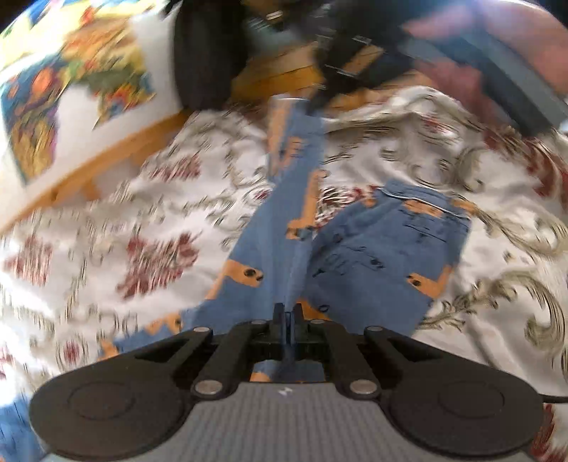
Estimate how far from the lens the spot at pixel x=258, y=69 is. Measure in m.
0.641 m.
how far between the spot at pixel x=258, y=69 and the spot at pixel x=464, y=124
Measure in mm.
605 mm.
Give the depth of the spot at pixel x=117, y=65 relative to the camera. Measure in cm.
57.3 cm.
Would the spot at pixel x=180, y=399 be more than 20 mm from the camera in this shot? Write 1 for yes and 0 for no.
1
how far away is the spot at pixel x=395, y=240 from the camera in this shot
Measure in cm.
26.3 cm.
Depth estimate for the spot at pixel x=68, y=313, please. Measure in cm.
31.3 cm.
